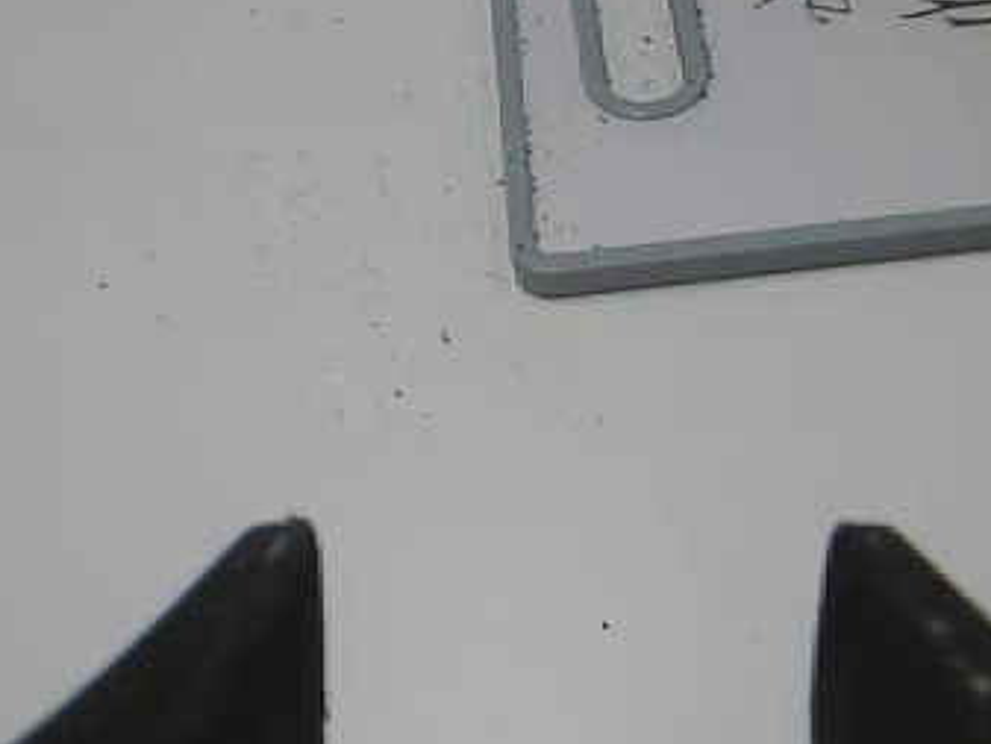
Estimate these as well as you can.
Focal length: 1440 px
left or right of the jaws: the board at (x=824, y=192)
Use a full sentence. -> The side of the gripper that the board at (x=824, y=192) is on is the right.
Looking at this photo, what's the depth of the board at (x=824, y=192)? Use a full sentence. -> Relative to the camera, the board at (x=824, y=192) sits at a depth of 0.428 meters.
